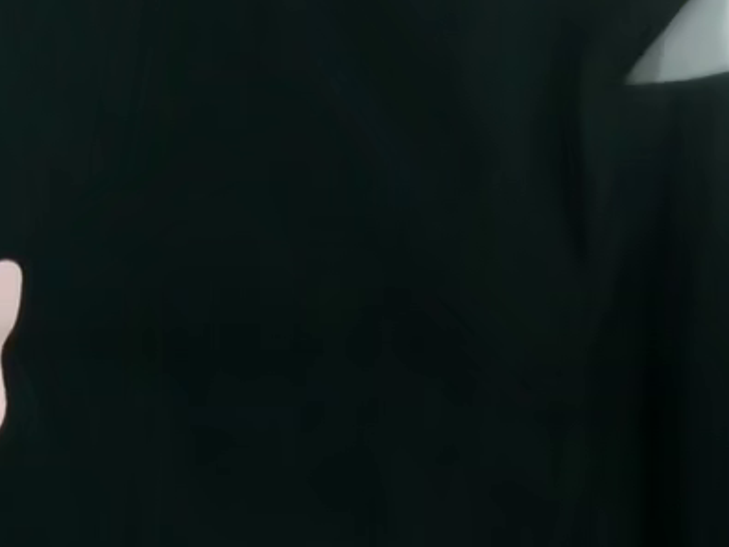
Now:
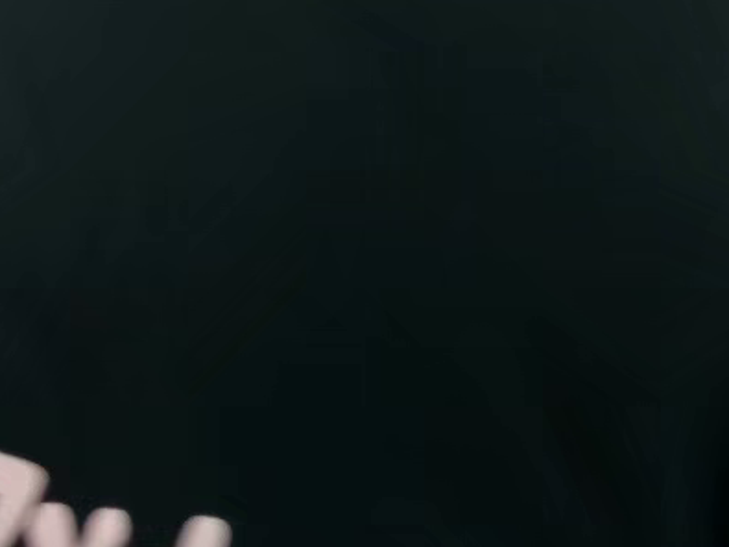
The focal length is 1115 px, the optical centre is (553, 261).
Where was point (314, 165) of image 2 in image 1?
out of view
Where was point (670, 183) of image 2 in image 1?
out of view
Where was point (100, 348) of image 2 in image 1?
out of view
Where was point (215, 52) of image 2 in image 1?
out of view
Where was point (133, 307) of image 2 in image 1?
out of view
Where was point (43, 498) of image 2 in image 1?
out of view
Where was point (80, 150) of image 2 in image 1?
out of view
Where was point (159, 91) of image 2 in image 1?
out of view
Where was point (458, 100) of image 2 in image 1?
out of view
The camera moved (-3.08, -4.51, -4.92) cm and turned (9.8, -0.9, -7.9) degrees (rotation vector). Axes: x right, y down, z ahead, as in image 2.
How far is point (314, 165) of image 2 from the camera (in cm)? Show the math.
Match in image 1: out of view, so can't triangulate
Estimated depth: about 38.2 cm
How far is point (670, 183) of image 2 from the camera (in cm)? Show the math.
Match in image 1: out of view, so can't triangulate
Estimated depth: about 33.6 cm
